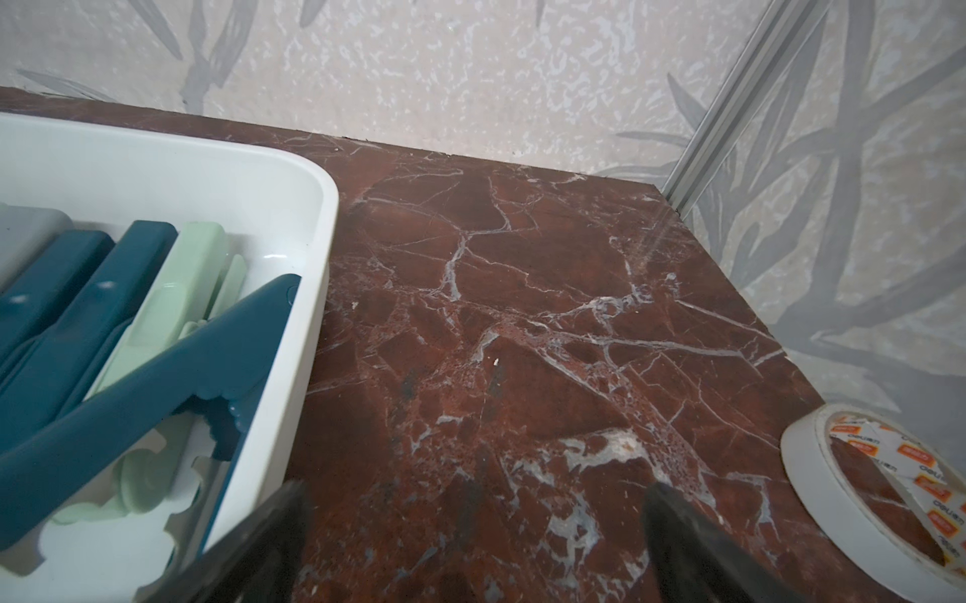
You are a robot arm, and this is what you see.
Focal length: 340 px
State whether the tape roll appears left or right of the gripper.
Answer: right
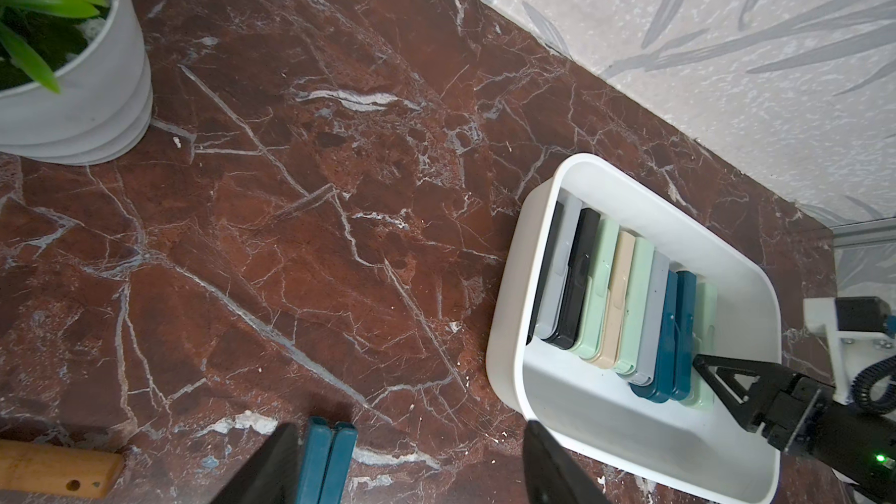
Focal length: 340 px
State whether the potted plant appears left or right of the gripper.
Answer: left
